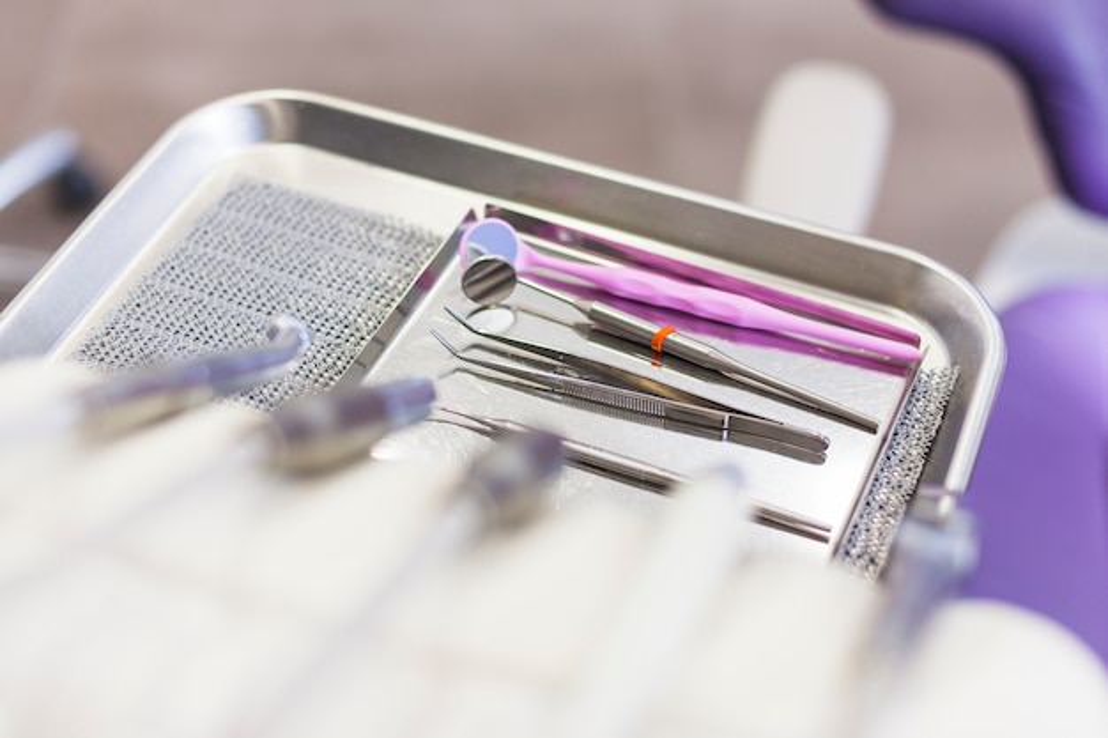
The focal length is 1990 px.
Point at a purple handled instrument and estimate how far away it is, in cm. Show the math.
Location: (671, 292)
Edges: (462, 236), (919, 356)
Size in the image = √((919 − 462)² + (356 − 236)²) = 472 px
Actual size ≈ 16.7 cm
Distance = focal length × actual size / size in the image = 1990 × 16.7 / 472 = 70.4 cm
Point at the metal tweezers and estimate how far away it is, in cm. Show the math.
Location: (630, 390)
Edges: (432, 333), (825, 446)
Size in the image = √((825 − 432)² + (446 − 333)²) = 409 px
Actual size ≈ 13.8 cm
Distance = focal length × actual size / size in the image = 1990 × 13.8 / 409 = 67.1 cm
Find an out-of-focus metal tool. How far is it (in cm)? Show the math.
Location: (641, 473)
Edges: (439, 409), (829, 533)
Size in the image = √((829 − 439)² + (533 − 409)²) = 409 px
Actual size ≈ 13.4 cm
Distance = focal length × actual size / size in the image = 1990 × 13.4 / 409 = 65.2 cm
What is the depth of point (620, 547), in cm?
53.2
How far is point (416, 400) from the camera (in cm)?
59.6
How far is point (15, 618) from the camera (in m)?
0.51
